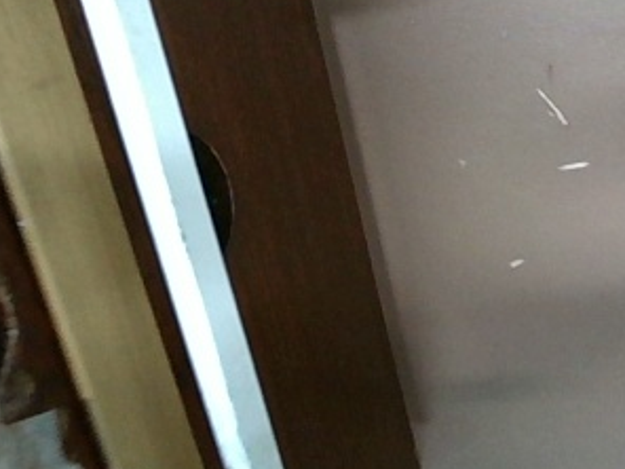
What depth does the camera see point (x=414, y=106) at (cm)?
about 31.8 centimetres
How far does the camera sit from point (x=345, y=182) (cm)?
about 33.0 centimetres
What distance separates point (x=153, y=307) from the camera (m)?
about 0.224 metres
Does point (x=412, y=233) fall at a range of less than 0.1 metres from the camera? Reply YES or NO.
NO
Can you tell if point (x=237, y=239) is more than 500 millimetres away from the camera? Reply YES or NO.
NO
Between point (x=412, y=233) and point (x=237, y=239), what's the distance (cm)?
about 10.2 centimetres
